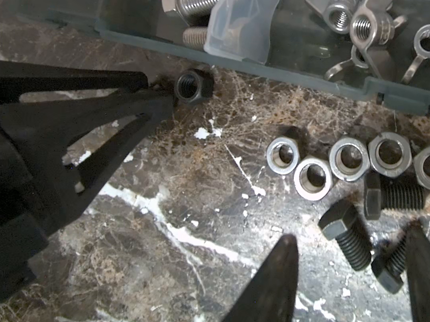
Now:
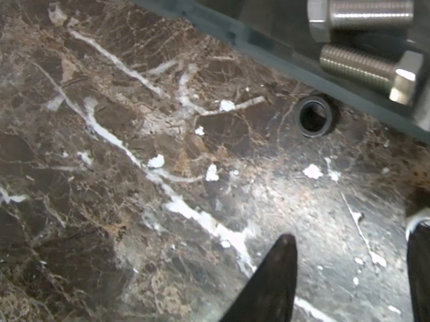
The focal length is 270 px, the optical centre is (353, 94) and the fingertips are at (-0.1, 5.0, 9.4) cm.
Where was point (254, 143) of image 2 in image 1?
[156, 123]
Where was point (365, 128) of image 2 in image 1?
[235, 89]
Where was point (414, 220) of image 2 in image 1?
[271, 148]
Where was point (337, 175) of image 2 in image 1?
[219, 131]
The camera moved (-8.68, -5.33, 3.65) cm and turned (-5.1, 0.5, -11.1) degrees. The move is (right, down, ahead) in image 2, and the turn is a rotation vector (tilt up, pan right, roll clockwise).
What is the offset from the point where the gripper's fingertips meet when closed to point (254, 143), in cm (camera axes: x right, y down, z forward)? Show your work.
In image 1: (156, 123)
Lens distortion: small
Corrected for the turn = (156, 123) rotated by (5.1, -0.5, 11.1) degrees = (153, 60)
Disparity in x = 153 - 254 = -101 px
Pixels from centre = 153 - 353 = -200 px
Depth = (focal length · move right - pixels from centre · move ahead) / disparity = (270 · (-8.68) - (-200) · 3.65) / (-101) = (-2343.6 - (-730)) / (-101) = -1613.6 / (-101) = 16.0 cm
Right of the camera = (x - centre x) · depth / focal length = (254 - 353) · 16.0 / 270 = -5.9 cm
Down from the camera = (y - centre y) · depth / focal length = (143 - 94) · 16.0 / 270 = 2.9 cm
Offset = (right, down, depth) - fingertips = (-5.9, 2.9, 16.0) - (-0.1, 5.0, 9.4) = (-5.8, -2.1, 6.6) cm
If I closed now, would that point be between the fingertips? no
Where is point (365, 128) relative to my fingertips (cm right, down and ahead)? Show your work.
In image 1: (235, 89)
Lens distortion: small
Corrected for the turn = (235, 89) rotated by (5.1, -0.5, 11.1) degrees = (237, 42)
Disparity in x = 237 - 365 = -128 px
Pixels from centre = 237 - 353 = -116 px
Depth = (focal length · move right - pixels from centre · move ahead) / disparity = (270 · (-8.68) - (-116) · 3.65) / (-128) = (-2343.6 - (-423.4)) / (-128) = -1920.2 / (-128) = 15.0 cm
Right of the camera = (x - centre x) · depth / focal length = (365 - 353) · 15.0 / 270 = 0.7 cm
Down from the camera = (y - centre y) · depth / focal length = (128 - 94) · 15.0 / 270 = 1.9 cm
Offset = (right, down, depth) - fingertips = (0.7, 1.9, 15.0) - (-0.1, 5.0, 9.4) = (0.8, -3.1, 5.6) cm
If I closed now, would that point be between the fingertips? no
